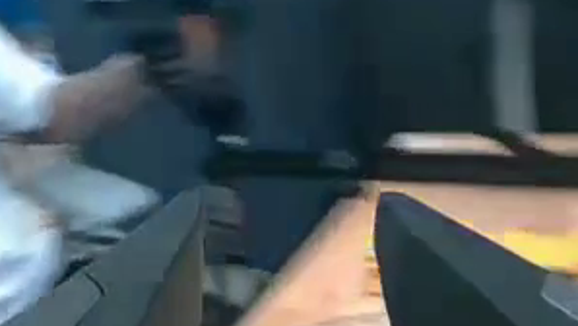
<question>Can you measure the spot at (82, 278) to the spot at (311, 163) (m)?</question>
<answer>0.874 m.</answer>
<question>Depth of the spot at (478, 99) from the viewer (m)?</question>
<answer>1.454 m.</answer>
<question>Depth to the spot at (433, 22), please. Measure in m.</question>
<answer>1.425 m.</answer>
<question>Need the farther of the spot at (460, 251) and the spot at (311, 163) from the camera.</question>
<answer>The spot at (311, 163).</answer>
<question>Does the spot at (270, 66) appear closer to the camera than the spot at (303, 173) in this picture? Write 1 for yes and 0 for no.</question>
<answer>0</answer>
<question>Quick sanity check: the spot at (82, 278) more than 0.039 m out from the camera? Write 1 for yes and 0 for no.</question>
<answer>1</answer>
